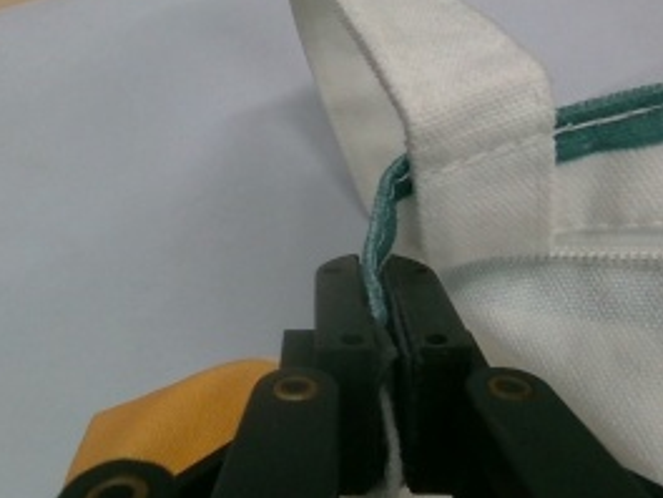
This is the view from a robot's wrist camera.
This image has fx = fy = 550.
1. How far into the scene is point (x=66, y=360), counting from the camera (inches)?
From where the picture was taken, point (x=66, y=360) is about 7.2 inches away.
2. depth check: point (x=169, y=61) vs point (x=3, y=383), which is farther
Ranking point (x=169, y=61) and point (x=3, y=383) by depth, the farther comes out as point (x=169, y=61).
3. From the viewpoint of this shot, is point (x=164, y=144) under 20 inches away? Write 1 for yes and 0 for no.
1
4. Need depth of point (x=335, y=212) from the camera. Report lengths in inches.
From the viewpoint of this photo, point (x=335, y=212) is 8.5 inches away.
